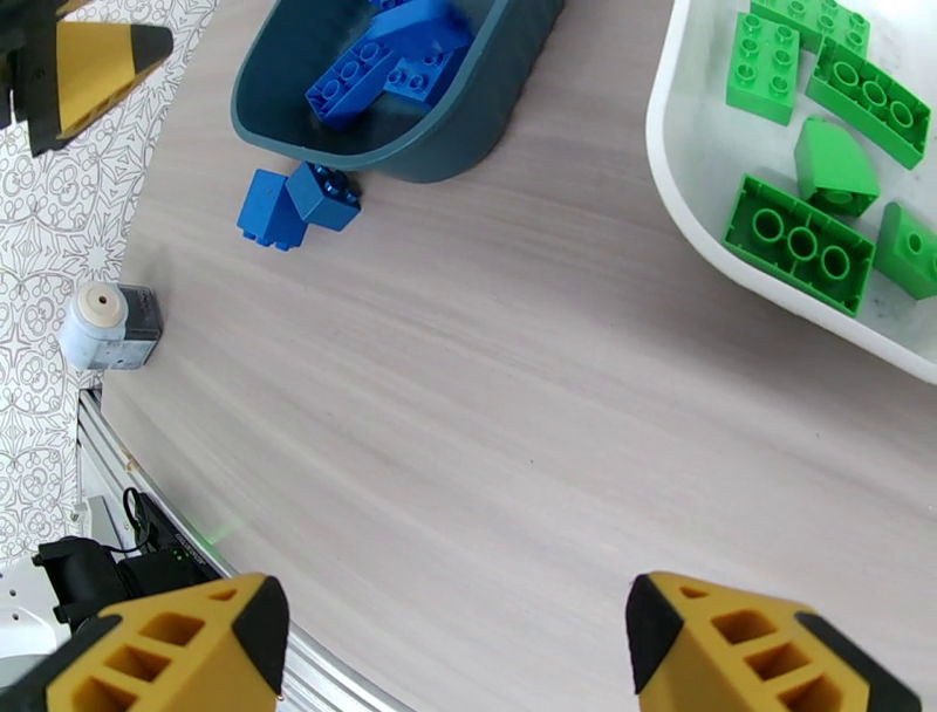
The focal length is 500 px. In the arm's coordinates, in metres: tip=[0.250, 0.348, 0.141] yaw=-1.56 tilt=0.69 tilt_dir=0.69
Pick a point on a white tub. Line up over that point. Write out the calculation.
White tub: pixel (704, 142)
Going straight down, the gripper lands at: (609, 482)
Offset right in the picture ≈ 0.054 m
Offset up in the picture ≈ 0.148 m
Picture right, in the arm's axes = (cos(yaw), sin(yaw)) = (cos(-1.56), sin(-1.56)) = (0.011, -1.000)
Picture up, in the arm's axes = (-sin(yaw), cos(yaw)) = (1.000, 0.011)
Move = offset right × picture right + offset up × picture up = 0.054 × (0.011, -1.000) + 0.148 × (1.000, 0.011) = (0.149, -0.052) m
Target = tip + move = (0.250, 0.348) + (0.149, -0.052) = (0.399, 0.296) m
Length of the move = √(0.149² + (-0.052)²) = 0.158 m
Already lined up (within 0.02 m)? 0.158 ≥ 0.02, so no
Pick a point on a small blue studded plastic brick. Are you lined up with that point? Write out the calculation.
Small blue studded plastic brick: pixel (323, 198)
Going straight down, the gripper lands at: (609, 482)
Offset right in the picture ≈ -0.132 m
Offset up in the picture ≈ 0.140 m
Picture right, in the arm's axes = (cos(yaw), sin(yaw)) = (cos(-1.56), sin(-1.56)) = (0.011, -1.000)
Picture up, in the arm's axes = (-sin(yaw), cos(yaw)) = (1.000, 0.011)
Move = offset right × picture right + offset up × picture up = -0.132 × (0.011, -1.000) + 0.140 × (1.000, 0.011) = (0.139, 0.134) m
Target = tip + move = (0.250, 0.348) + (0.139, 0.134) = (0.389, 0.482) m
Length of the move = √(0.139² + 0.134²) = 0.193 m
Lined up (within 0.02 m)? 0.193 ≥ 0.02, so no
